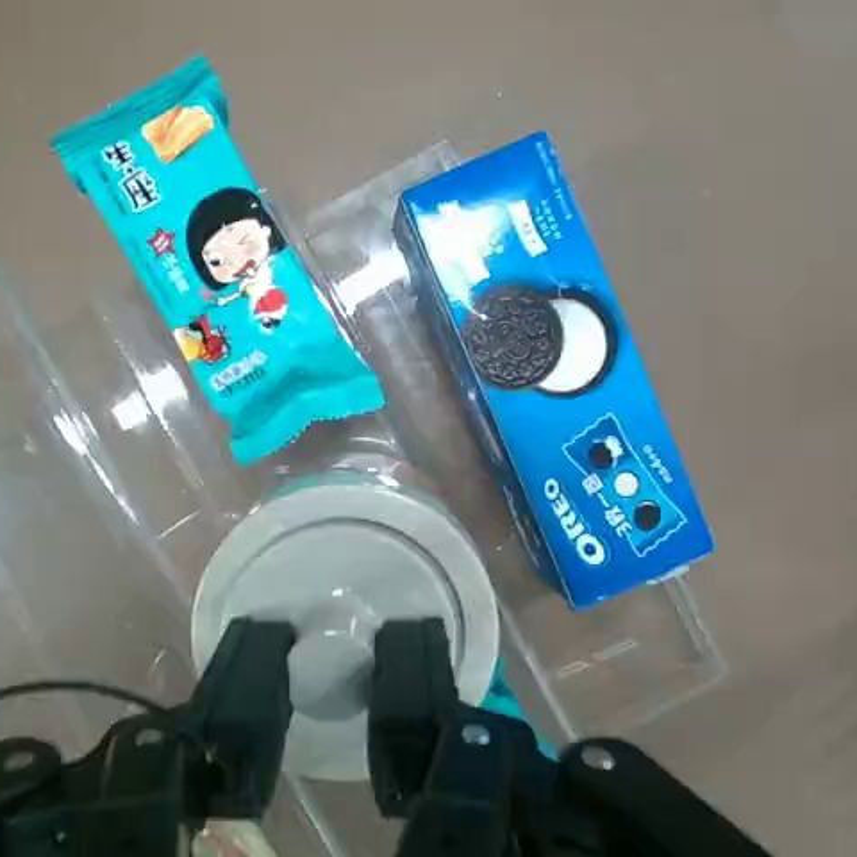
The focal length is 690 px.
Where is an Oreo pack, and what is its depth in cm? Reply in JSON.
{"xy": [520, 302], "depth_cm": 26.0}
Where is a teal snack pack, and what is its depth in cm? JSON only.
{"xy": [158, 165], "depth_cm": 21.3}
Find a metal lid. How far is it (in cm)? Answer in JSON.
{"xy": [336, 557], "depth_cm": 15.5}
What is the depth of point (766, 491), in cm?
35.4
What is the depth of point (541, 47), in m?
0.34
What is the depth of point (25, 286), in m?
0.34
